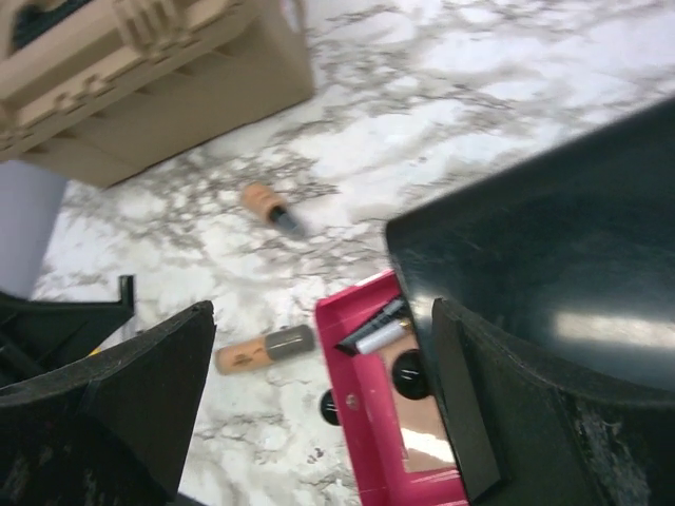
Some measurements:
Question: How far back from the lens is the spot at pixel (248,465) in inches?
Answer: Approx. 17.8 in

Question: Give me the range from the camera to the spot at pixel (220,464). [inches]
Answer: Approx. 18.4 in

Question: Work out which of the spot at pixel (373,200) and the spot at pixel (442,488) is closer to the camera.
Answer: The spot at pixel (442,488)

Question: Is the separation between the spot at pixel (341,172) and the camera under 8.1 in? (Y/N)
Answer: N

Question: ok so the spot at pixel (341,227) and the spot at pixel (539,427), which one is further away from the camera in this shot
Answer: The spot at pixel (341,227)

